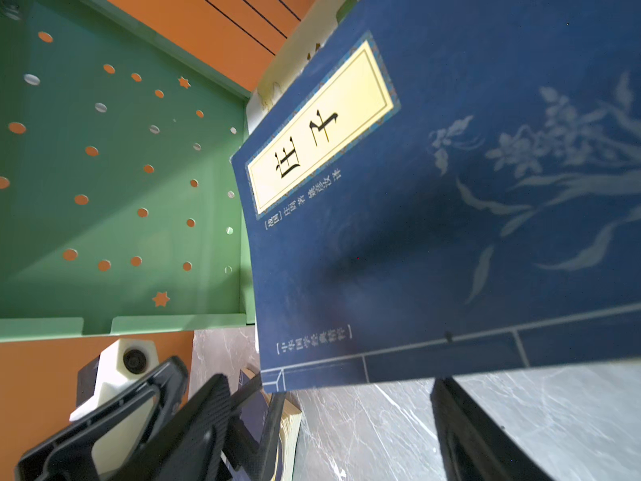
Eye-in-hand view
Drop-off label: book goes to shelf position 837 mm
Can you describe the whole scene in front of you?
A dark blue book with a pale yellow title label and a faint floral design fills much of the view, above a grey, marble-like surface. To the left is a green panel dotted with round and star-shaped holes, with orange surfaces around it. Black gripper fingers reach in from the bottom edge, and part of another book shows behind them.
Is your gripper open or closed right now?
My gripper is open.
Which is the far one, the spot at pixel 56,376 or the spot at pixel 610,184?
The spot at pixel 56,376
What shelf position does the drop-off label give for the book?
The label gives a shelf position of 837 mm.
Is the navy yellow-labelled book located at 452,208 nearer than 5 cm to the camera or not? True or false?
False
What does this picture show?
It shows a navy book with Chinese characters on its cover near black gripper fingers, with a green perforated panel and a grey surface around it.
